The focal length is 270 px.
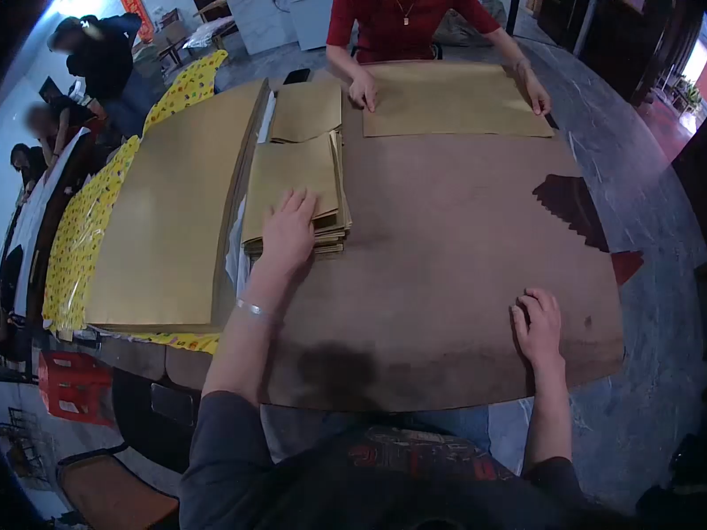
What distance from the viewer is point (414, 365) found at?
0.40m

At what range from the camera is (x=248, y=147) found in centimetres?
55.1

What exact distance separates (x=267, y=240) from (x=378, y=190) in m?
0.24

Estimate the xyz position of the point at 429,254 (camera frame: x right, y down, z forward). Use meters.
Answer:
(0.129, -0.019, 0.451)

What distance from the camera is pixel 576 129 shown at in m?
1.10

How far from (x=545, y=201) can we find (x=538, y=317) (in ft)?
0.90

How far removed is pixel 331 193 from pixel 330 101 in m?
0.35

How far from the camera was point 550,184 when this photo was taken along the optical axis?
18.47 inches

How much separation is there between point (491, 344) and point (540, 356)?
87mm

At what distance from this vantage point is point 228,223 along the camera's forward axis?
0.46 metres

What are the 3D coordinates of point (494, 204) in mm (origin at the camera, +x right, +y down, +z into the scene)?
(269, -118, 464)

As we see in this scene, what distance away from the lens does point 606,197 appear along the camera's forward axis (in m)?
0.90

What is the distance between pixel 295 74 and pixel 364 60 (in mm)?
276

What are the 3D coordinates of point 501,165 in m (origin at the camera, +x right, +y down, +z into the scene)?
(0.312, -0.215, 0.490)

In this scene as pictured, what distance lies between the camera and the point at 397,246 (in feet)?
1.54

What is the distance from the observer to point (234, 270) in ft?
1.47

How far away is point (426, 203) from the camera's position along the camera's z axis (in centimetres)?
48.6
